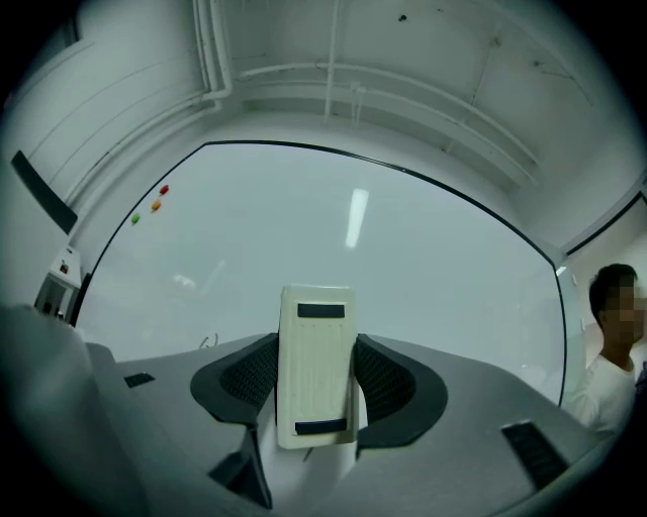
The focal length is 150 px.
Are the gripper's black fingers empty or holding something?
They are holding a pale rectangular block between them.
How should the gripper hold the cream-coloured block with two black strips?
Grip it evenly by its two long sides and keep it steady so it doesn't slip.
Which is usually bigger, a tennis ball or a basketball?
A basketball
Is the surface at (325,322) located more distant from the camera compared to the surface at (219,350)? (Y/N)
Y
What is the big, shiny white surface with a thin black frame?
A whiteboard
